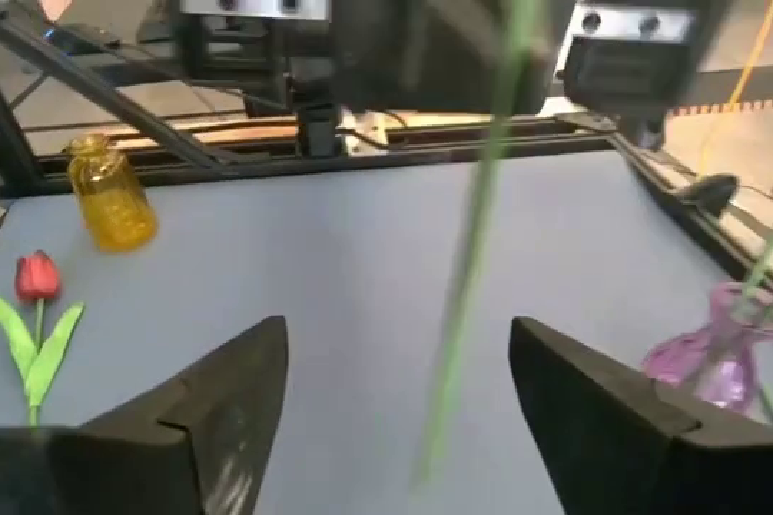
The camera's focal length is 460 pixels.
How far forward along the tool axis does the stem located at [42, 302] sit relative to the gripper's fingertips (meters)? 0.275 m
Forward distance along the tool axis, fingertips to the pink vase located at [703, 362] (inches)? 5.2 in
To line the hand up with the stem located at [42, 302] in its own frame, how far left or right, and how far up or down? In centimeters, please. 29.7 cm left, then 12.4 cm down
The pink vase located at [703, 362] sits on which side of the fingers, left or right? Right
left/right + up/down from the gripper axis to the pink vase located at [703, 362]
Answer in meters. 0.190 m right, then 0.093 m down
